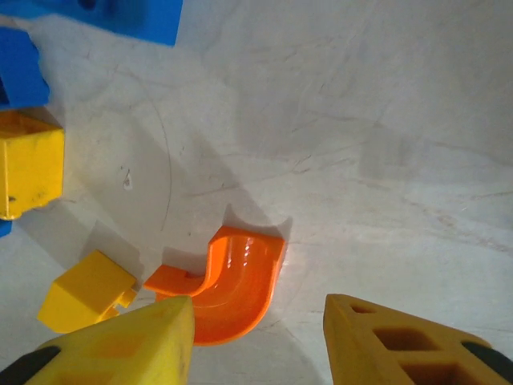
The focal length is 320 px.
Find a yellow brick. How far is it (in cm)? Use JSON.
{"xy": [30, 143], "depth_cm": 14.1}
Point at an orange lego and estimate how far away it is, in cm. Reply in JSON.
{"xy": [232, 296], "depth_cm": 15.4}
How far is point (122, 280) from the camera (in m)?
0.173
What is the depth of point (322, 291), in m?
0.153
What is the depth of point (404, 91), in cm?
11.7
